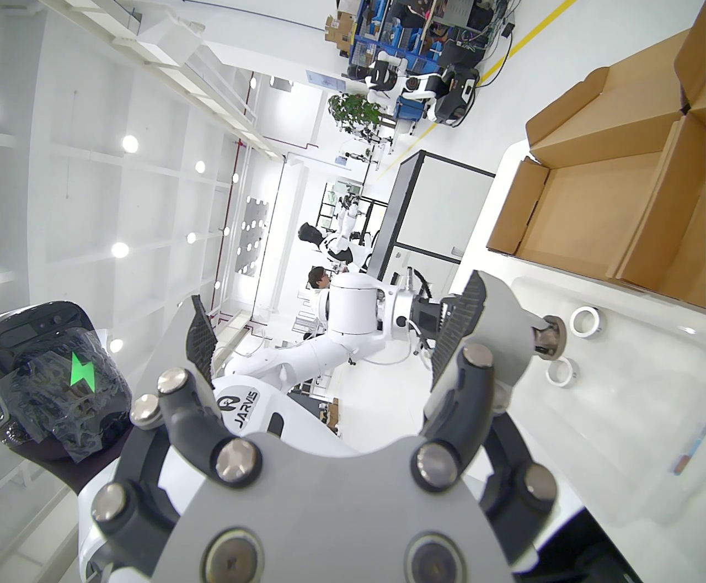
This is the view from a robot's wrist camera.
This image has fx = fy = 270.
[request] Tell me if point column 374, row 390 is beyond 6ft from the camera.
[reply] Yes.
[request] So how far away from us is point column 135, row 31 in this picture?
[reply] About 8.8ft.
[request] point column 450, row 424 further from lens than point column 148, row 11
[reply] No.
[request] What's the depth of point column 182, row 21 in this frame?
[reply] Estimated at 9.8ft.
